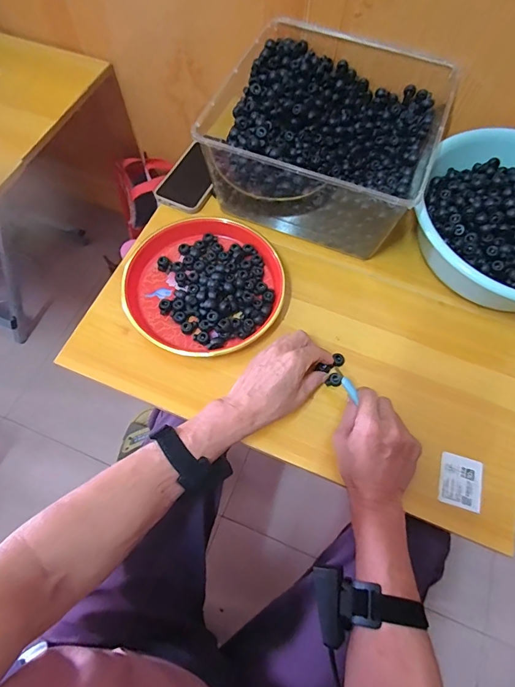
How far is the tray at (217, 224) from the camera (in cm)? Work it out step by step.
Endpoints: (121, 287), (284, 287)
Physical size ~ 23.3 cm
Size in the image = 284 - 121 = 163 px
Focal length ~ 390 px
Depth = focal length * physical size / size in the image = 390 * 23.3 / 163 = 55.7 cm
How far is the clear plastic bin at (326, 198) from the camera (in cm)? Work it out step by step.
Endpoints: (210, 100), (430, 172)
Physical size ~ 35.1 cm
Size in the image = sqrt((430 - 210)**2 + (172 - 100)**2) = 231 px
Depth = focal length * physical size / size in the image = 390 * 35.1 / 231 = 59.3 cm
